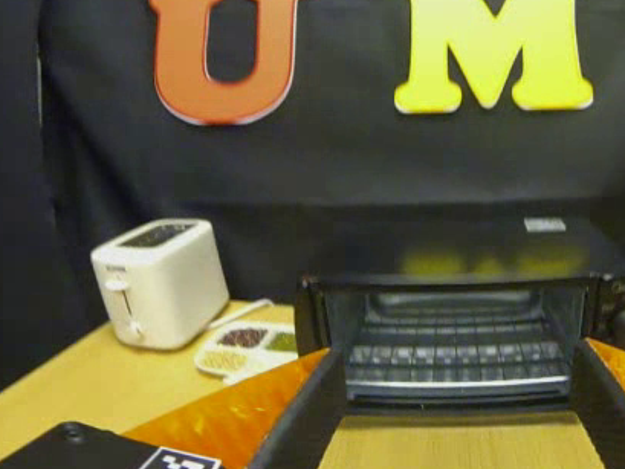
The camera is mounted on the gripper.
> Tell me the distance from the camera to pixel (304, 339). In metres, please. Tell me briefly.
The distance from the camera to pixel (304, 339) is 0.448 metres.
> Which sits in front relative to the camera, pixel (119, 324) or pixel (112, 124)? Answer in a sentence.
When pixel (119, 324) and pixel (112, 124) are compared by distance to the camera, the closer is pixel (119, 324).
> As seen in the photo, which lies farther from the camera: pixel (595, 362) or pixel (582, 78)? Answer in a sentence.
Measured from the camera, the farther of pixel (595, 362) and pixel (582, 78) is pixel (582, 78).
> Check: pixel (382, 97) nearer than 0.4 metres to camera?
no
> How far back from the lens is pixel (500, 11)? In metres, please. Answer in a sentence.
The distance between the camera and pixel (500, 11) comes out to 0.672 metres.
